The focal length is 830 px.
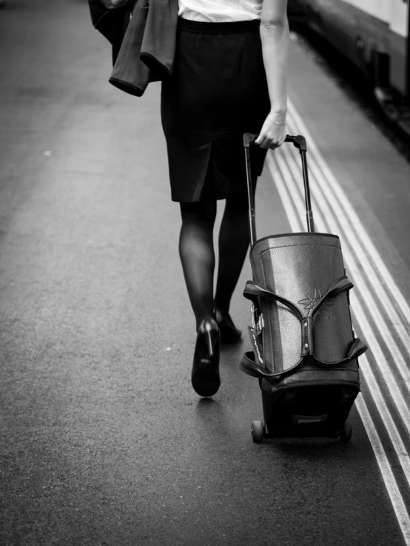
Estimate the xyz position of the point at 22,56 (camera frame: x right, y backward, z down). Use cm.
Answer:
(-263, -1190, -312)

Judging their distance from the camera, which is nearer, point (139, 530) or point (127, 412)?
point (139, 530)

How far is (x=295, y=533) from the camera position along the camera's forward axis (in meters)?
2.77

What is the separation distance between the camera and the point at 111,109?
29.8ft

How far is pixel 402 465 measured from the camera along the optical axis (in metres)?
3.17

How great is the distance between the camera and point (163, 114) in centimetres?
337

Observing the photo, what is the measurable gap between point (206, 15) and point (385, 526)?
6.43ft

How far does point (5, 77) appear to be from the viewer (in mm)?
10531

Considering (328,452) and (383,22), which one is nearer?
(328,452)

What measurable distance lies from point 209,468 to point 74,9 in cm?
1561

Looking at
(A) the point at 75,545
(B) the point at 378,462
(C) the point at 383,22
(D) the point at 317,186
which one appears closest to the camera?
(A) the point at 75,545

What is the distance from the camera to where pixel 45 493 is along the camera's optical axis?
2941 millimetres

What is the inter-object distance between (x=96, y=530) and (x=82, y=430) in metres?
0.65

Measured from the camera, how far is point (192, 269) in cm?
346

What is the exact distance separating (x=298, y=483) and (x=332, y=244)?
35.3 inches

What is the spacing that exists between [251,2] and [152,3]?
0.39 m

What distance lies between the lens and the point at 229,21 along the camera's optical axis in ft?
10.3

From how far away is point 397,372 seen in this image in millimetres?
3916

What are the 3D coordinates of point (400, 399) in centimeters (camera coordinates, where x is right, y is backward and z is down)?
(87, -367, 56)

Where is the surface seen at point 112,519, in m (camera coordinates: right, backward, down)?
(-0.32, -2.81, 0.84)

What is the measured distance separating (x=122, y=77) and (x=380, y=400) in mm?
1781

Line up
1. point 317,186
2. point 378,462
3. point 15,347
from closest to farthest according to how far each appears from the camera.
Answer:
point 378,462 < point 15,347 < point 317,186

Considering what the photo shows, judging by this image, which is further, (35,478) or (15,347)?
(15,347)
